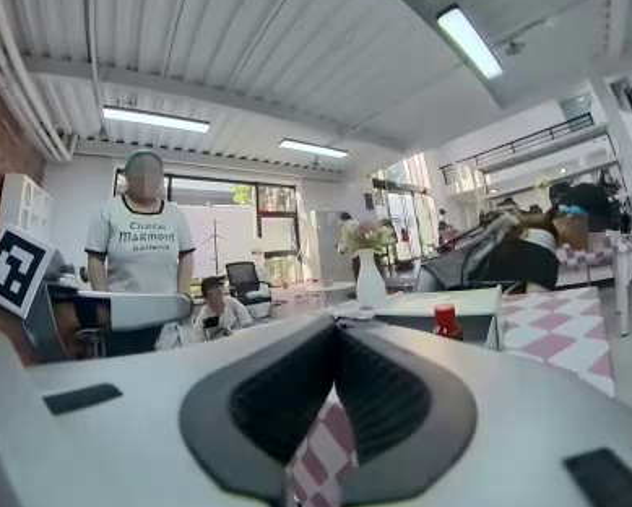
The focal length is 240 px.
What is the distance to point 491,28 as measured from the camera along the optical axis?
1.406 m

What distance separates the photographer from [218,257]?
4370 millimetres

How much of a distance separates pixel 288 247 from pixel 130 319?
15.961 ft

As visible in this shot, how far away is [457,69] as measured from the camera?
196.9cm

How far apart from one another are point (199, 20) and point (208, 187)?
3.275 metres

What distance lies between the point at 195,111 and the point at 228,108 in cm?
64.6

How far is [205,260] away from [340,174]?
128.36 inches

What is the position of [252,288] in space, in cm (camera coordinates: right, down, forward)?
(-100.8, 57.4, 396.8)

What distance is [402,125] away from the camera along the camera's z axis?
11.663 feet

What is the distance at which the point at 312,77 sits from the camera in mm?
2291

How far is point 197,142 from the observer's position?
3.591 metres

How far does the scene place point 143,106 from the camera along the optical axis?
2.423 meters

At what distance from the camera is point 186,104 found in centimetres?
255.1

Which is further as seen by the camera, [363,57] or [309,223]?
[309,223]

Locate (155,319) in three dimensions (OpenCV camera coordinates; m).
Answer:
(-0.142, 0.064, 0.204)

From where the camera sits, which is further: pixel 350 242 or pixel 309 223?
pixel 309 223

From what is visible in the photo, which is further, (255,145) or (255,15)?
(255,145)

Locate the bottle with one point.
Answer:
(447, 319)
